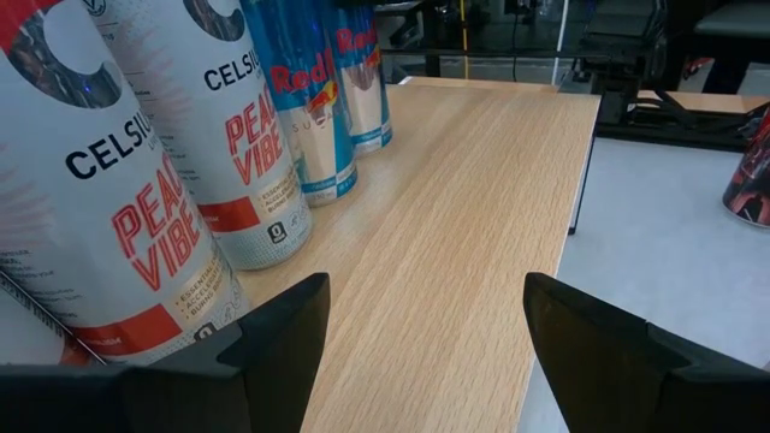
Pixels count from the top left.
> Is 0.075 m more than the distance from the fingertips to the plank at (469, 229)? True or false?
false
